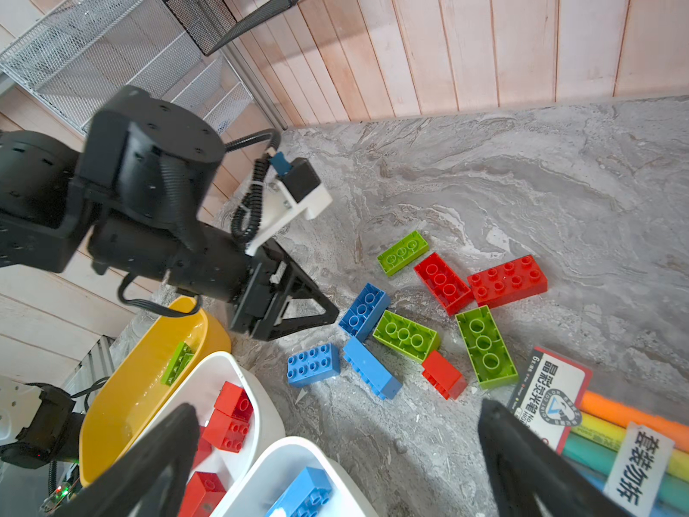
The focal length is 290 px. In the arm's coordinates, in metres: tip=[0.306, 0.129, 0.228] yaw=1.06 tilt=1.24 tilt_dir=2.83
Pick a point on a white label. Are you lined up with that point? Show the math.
White label: at (637, 471)
Spot straight below the gripper: (462, 481)
Gap right in the picture ~ 0.111 m
Gap up in the picture ~ -0.002 m
Picture right, in the arm's axes = (cos(yaw), sin(yaw)) = (cos(1.06), sin(1.06)) = (0.489, 0.872)
Picture up, in the arm's axes = (-sin(yaw), cos(yaw)) = (-0.872, 0.489)
Move = gap right * picture right + gap up * picture up = 0.111 * (0.489, 0.872) + (-0.002) * (-0.872, 0.489) = (0.056, 0.096) m
Goal = tip + move = (0.306, 0.129) + (0.056, 0.096) = (0.362, 0.225) m
Length of the move = sqrt(0.056**2 + 0.096**2) = 0.111 m
Lined up (within 0.02 m)? 0.111 >= 0.02, so no
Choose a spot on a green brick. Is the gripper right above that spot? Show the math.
Green brick: at (494, 369)
Spot straight below the gripper: (462, 481)
Gap right in the picture ~ 0.051 m
Gap up in the picture ~ 0.069 m
Picture right, in the arm's axes = (cos(yaw), sin(yaw)) = (cos(1.06), sin(1.06)) = (0.489, 0.872)
Picture up, in the arm's axes = (-sin(yaw), cos(yaw)) = (-0.872, 0.489)
Move = gap right * picture right + gap up * picture up = 0.051 * (0.489, 0.872) + 0.069 * (-0.872, 0.489) = (-0.035, 0.078) m
Goal = tip + move = (0.306, 0.129) + (-0.035, 0.078) = (0.271, 0.207) m
Length of the move = sqrt((-0.035)**2 + 0.078**2) = 0.085 m
Lined up (within 0.02 m)? 0.085 >= 0.02, so no
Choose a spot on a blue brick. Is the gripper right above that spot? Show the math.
Blue brick: at (379, 379)
Spot straight below the gripper: (462, 481)
Gap right in the picture ~ -0.052 m
Gap up in the picture ~ 0.076 m
Picture right, in the arm's axes = (cos(yaw), sin(yaw)) = (cos(1.06), sin(1.06)) = (0.489, 0.872)
Picture up, in the arm's axes = (-sin(yaw), cos(yaw)) = (-0.872, 0.489)
Move = gap right * picture right + gap up * picture up = -0.052 * (0.489, 0.872) + 0.076 * (-0.872, 0.489) = (-0.092, -0.008) m
Goal = tip + move = (0.306, 0.129) + (-0.092, -0.008) = (0.214, 0.121) m
Length of the move = sqrt((-0.092)**2 + (-0.008)**2) = 0.092 m
Lined up (within 0.02 m)? 0.092 >= 0.02, so no
